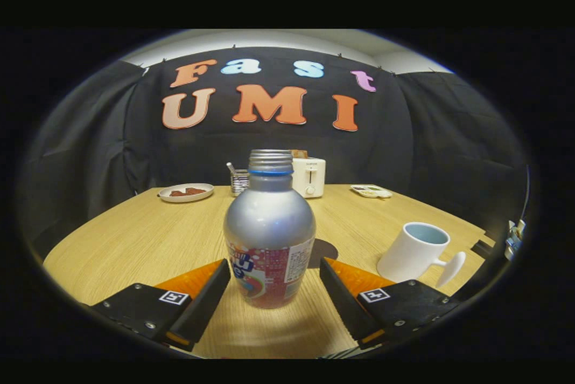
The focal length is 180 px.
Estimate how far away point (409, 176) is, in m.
0.740
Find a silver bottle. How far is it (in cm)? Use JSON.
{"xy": [270, 232], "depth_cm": 10.2}
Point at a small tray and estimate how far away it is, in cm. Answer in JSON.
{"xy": [371, 191], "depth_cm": 58.8}
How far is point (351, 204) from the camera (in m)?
0.482
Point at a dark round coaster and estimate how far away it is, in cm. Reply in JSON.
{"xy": [324, 251], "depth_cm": 25.0}
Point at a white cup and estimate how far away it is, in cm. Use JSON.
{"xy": [414, 252], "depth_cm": 12.9}
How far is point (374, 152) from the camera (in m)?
0.747
